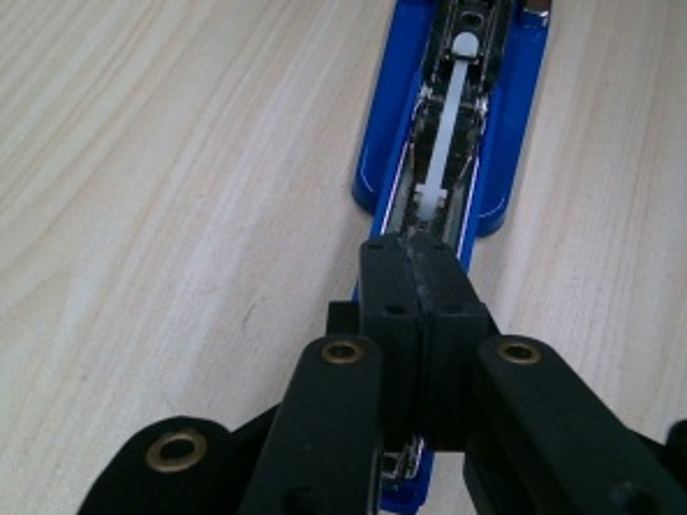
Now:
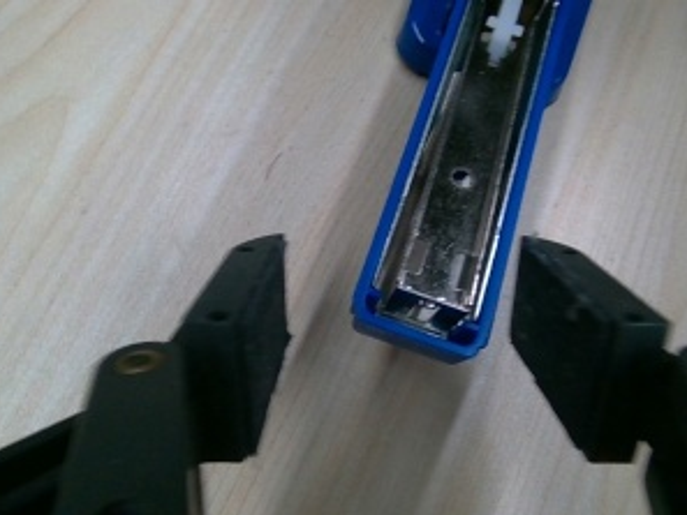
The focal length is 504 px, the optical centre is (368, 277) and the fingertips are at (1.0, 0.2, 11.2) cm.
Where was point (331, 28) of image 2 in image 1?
[294, 182]
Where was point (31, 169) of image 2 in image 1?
[38, 343]
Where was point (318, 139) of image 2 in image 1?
[286, 287]
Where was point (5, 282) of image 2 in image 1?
[17, 451]
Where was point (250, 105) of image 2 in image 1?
[226, 262]
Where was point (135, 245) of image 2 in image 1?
[129, 405]
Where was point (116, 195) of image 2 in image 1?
[112, 359]
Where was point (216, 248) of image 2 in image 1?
[200, 400]
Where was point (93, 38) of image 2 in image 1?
[89, 216]
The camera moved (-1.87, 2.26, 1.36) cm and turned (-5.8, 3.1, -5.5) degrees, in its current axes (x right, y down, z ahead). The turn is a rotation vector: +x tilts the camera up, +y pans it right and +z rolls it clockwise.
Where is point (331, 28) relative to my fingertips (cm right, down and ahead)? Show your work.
Match in image 1: (294, 182)
Lens distortion: small
With the camera's turn undone = (294, 182) rotated by (5.8, -3.1, 5.5) degrees = (276, 119)
Disparity in y = 119 - 28 = 91 px
Pixels from centre = 119 - 277 = -158 px
Depth = (focal length · move down - pixels from centre · move ahead) / disparity = (504 · 2.26 - (-158) · 1.36) / 91 = (1139.04 - (-214.88)) / 91 = 1353.92 / 91 = 14.9 cm
Right of the camera = (x - centre x) · depth / focal length = (331 - 368) · 14.9 / 504 = -1.1 cm
Down from the camera = (y - centre y) · depth / focal length = (28 - 277) · 14.9 / 504 = -7.4 cm
From the fingertips = (right, down, depth) - fingertips = (-1.1, -7.4, 14.9) - (1.0, 0.2, 11.2) = (-2.1, -7.6, 3.7) cm
Between the fingers? no
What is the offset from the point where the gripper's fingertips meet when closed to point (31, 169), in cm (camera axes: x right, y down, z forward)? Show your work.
Match in image 1: (38, 343)
Lens distortion: small
With the camera's turn undone = (38, 343) rotated by (5.8, -3.1, 5.5) degrees = (-3, 259)
Disparity in y = 259 - 169 = 90 px
Pixels from centre = 259 - 277 = -18 px
Depth = (focal length · move down - pixels from centre · move ahead) / disparity = (504 · 2.26 - (-18) · 1.36) / 90 = (1139.04 - (-24.48)) / 90 = 1163.52 / 90 = 12.9 cm
Right of the camera = (x - centre x) · depth / focal length = (31 - 368) · 12.9 / 504 = -8.6 cm
Down from the camera = (y - centre y) · depth / focal length = (169 - 277) · 12.9 / 504 = -2.8 cm
From the fingertips = (right, down, depth) - fingertips = (-8.6, -2.8, 12.9) - (1.0, 0.2, 11.2) = (-9.6, -3.0, 1.7) cm
Between the fingers? no
